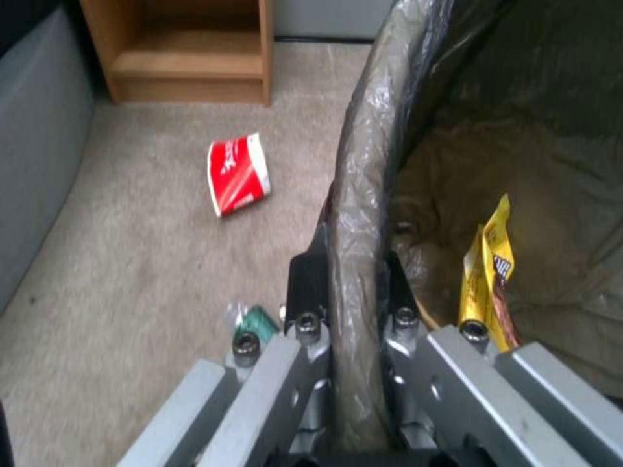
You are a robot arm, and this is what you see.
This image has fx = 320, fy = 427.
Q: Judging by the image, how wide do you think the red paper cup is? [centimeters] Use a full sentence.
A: In reality, the red paper cup is 11.1 centimeters wide.
